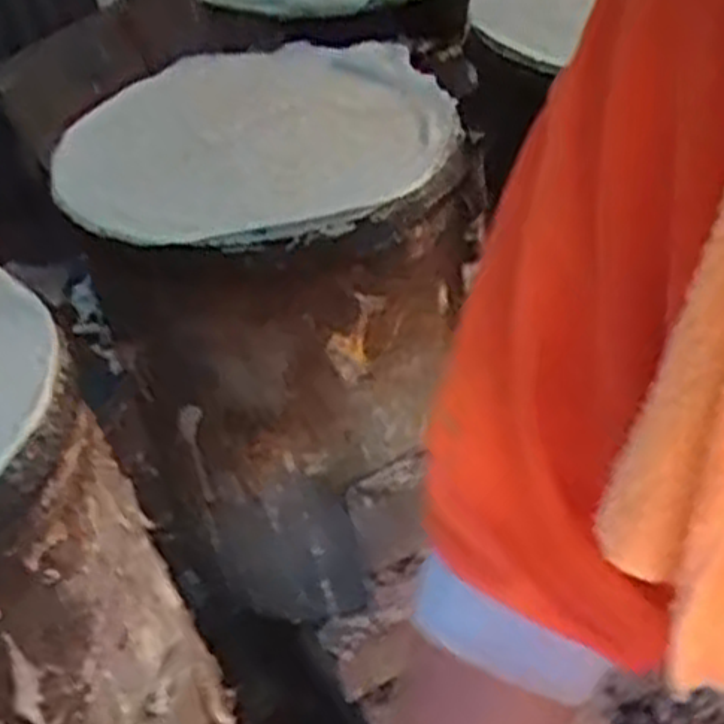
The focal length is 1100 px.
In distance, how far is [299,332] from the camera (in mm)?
954

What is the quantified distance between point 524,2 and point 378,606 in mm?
642

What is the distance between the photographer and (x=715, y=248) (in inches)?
9.38

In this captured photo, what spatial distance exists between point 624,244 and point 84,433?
0.627 meters

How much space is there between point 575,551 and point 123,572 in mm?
593

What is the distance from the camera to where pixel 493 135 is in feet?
3.812

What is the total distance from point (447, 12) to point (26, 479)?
720 mm

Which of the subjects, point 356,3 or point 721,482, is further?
point 356,3

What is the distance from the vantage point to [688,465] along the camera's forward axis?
0.258 metres

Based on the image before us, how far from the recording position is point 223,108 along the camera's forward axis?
3.139ft

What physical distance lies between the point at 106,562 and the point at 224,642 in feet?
2.165

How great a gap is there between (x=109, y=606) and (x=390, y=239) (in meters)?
0.373

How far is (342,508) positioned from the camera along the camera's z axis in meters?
1.094

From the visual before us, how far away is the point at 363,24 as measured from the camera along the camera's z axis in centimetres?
114.1

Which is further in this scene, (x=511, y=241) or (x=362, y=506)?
(x=362, y=506)

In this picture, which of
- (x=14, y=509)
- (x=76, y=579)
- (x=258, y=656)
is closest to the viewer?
(x=14, y=509)

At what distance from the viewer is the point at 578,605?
15.33 inches

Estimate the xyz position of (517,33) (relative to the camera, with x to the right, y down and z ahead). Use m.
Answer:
(0.151, -0.318, 1.056)

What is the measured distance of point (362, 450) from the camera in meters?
1.063

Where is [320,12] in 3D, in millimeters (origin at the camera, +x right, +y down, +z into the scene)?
(-44, -367, 1156)

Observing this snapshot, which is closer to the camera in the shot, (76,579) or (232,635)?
(76,579)

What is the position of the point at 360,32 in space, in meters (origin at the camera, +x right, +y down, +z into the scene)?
(-0.001, -0.340, 1.130)

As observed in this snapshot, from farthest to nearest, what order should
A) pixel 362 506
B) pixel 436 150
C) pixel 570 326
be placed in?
pixel 362 506
pixel 436 150
pixel 570 326
